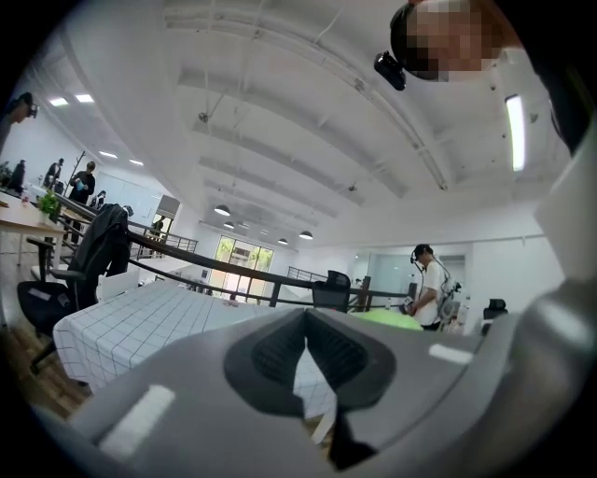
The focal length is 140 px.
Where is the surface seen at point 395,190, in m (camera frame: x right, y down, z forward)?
(2.446, -1.249, 3.105)

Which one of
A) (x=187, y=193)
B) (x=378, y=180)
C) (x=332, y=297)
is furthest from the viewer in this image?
(x=187, y=193)

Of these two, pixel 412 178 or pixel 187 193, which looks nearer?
pixel 412 178

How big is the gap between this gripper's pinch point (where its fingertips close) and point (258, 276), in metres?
1.139

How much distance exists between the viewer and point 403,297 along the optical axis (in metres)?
2.262

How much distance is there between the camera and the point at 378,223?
3.832 m

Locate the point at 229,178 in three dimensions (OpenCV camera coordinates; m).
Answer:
(-2.454, -2.113, 4.368)

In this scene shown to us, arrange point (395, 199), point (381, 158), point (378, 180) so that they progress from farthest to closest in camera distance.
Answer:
1. point (395, 199)
2. point (378, 180)
3. point (381, 158)

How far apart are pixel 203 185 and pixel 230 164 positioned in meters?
1.933

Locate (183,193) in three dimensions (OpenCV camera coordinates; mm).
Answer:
(-4039, -1579, 3897)

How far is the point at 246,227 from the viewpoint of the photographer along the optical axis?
6.134 metres

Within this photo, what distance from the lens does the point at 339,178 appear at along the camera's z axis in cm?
363.3

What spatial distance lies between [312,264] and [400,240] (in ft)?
12.046

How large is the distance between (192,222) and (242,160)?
3756mm

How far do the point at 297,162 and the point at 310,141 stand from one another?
853 millimetres

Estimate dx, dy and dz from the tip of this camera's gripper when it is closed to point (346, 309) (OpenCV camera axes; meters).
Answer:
(0.460, 0.662, 1.201)

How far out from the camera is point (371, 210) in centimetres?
418.2

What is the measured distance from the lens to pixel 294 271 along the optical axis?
247.95 inches

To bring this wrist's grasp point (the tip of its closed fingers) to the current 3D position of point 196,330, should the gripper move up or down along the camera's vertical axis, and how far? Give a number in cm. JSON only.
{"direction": "down", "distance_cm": 33.2}

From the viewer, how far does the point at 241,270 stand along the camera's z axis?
109.9 cm

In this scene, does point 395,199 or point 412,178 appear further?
point 395,199

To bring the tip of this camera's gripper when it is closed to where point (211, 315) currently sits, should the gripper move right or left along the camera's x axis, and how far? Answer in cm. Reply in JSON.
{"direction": "left", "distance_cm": 49.0}

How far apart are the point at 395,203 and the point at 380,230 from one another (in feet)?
2.848

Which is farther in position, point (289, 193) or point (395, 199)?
point (289, 193)

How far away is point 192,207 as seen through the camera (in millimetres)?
4789

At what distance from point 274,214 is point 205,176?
127.52 inches

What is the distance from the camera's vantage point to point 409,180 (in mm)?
2749
